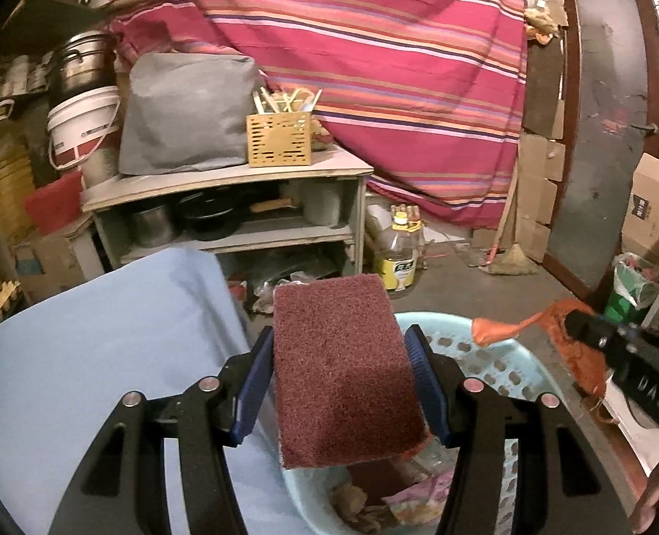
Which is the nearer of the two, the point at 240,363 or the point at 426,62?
the point at 240,363

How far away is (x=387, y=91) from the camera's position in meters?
0.843

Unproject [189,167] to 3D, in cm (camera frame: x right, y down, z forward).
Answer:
(-37.5, -26.2, 63.4)

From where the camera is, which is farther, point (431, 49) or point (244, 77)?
point (431, 49)

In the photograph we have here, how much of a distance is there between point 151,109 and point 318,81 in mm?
546

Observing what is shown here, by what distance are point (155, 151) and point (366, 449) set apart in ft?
2.809

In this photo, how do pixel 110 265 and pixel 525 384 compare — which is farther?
pixel 110 265

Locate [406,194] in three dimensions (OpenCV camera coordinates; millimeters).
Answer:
(332, -316, 1130)

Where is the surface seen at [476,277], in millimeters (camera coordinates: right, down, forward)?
(705, 50, 1197)

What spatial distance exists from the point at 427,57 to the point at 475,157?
1.678ft

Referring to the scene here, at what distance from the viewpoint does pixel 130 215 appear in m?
0.659

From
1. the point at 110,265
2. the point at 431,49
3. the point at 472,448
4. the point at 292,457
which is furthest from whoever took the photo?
the point at 431,49

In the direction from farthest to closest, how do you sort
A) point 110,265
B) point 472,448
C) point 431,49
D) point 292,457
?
point 431,49, point 110,265, point 292,457, point 472,448

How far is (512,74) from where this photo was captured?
2.797 ft

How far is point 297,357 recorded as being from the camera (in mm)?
106

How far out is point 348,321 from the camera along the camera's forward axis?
117 millimetres

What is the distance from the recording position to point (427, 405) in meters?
0.079

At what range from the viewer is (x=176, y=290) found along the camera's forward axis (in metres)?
0.327

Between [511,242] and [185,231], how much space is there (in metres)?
1.530

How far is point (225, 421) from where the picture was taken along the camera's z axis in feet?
0.208

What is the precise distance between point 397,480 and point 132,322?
382mm

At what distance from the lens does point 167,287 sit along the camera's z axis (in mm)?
331

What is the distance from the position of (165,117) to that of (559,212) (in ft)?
5.729
